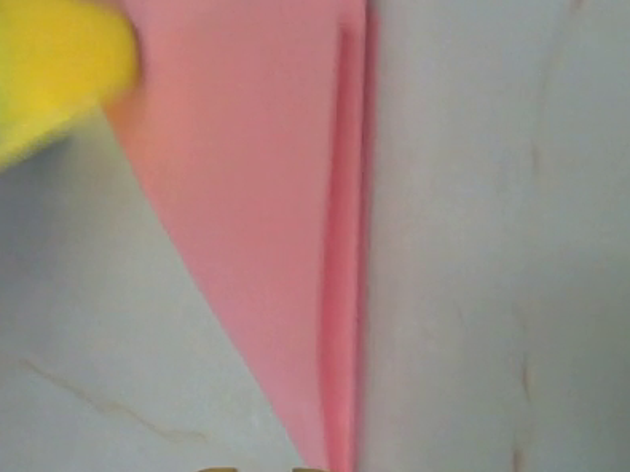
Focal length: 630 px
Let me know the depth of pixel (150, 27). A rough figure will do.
14 cm
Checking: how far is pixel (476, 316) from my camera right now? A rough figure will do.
11 cm
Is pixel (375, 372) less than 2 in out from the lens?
No
